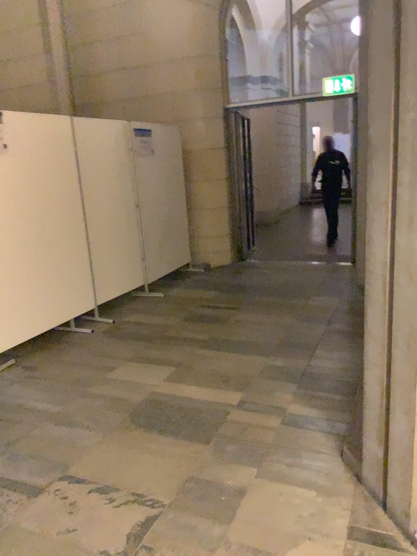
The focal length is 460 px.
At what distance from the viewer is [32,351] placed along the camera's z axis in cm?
375

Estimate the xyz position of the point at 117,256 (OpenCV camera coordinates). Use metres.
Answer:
(-0.98, -0.17, 4.94)

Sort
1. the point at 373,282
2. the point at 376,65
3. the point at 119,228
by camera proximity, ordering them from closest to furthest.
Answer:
the point at 376,65, the point at 373,282, the point at 119,228

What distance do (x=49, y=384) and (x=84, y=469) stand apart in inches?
41.7

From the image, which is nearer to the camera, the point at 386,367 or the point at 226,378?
the point at 386,367

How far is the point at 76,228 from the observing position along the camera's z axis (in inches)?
169

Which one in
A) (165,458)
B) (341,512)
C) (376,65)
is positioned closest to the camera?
(376,65)

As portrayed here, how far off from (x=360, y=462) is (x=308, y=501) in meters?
0.29

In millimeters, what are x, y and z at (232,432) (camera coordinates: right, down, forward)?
(136, 881, 2510)

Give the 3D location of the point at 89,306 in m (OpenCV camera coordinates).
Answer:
(-1.17, 0.34, 4.50)

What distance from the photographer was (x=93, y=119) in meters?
4.54

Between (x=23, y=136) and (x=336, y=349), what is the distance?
2.96 meters

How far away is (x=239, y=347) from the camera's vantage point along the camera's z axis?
3.63 metres

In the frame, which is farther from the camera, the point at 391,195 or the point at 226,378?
the point at 226,378

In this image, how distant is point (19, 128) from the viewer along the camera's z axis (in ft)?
11.8

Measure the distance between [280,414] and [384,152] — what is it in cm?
164

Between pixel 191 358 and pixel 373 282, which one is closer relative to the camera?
pixel 373 282

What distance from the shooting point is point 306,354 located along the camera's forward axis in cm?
342

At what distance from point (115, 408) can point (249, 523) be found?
123 centimetres

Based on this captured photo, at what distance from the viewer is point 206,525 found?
1.87 m

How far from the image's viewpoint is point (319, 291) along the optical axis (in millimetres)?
4895

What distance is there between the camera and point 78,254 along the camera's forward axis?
170 inches

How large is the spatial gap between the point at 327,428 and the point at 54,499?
4.67 feet
